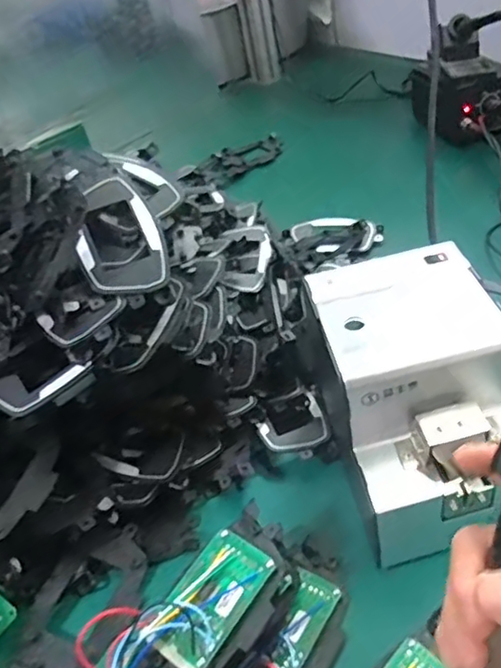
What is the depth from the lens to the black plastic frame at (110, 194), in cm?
44.0
